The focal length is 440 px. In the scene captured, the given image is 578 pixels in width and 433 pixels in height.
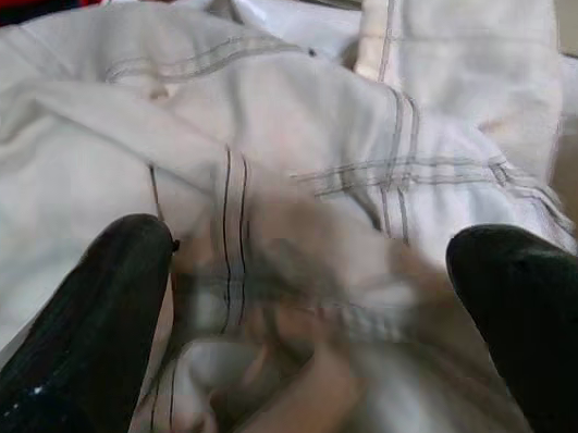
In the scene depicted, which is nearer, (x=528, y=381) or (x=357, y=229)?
(x=528, y=381)

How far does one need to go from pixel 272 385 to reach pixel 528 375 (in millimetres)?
53

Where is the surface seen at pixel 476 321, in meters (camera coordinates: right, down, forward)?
(0.038, 0.021, 0.090)

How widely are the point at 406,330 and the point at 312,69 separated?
0.087 m

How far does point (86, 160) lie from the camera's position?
0.395 ft

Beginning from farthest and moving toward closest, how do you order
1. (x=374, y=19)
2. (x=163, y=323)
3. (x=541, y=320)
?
(x=374, y=19) → (x=163, y=323) → (x=541, y=320)

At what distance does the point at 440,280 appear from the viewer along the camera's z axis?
104mm

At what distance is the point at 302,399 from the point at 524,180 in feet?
0.304

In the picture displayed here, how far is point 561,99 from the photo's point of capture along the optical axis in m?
0.155

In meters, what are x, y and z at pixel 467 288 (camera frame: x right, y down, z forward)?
(0.037, 0.015, 0.092)

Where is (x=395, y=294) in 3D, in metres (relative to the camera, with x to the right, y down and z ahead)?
(0.025, 0.018, 0.104)

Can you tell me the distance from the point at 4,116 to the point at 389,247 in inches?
5.00

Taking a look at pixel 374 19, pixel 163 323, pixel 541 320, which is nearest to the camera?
pixel 541 320

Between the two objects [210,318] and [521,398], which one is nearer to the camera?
[521,398]

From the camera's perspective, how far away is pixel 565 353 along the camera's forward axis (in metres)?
0.068

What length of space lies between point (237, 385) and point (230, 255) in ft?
0.109

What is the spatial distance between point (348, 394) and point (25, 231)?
0.090 m

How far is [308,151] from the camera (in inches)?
5.30

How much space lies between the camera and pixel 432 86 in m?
0.154

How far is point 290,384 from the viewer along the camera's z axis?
0.098 metres

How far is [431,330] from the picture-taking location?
3.99 inches

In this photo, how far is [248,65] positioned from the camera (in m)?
0.145

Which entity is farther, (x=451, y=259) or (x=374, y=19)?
(x=374, y=19)
